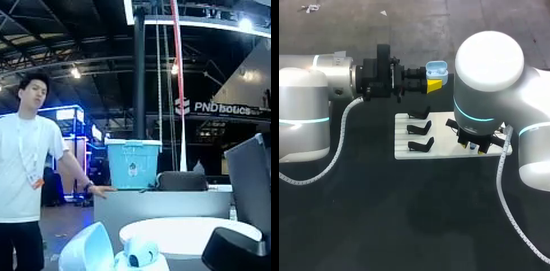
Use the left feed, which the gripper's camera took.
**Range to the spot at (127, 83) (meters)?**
I'd say 6.073m.

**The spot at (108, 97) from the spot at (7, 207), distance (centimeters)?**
Estimated: 530.9cm.

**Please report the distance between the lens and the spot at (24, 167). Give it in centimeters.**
The depth is 115.9cm.

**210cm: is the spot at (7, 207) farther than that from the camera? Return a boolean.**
false

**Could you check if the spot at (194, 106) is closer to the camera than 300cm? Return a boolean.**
false

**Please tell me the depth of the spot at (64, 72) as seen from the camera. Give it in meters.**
5.936m or so.

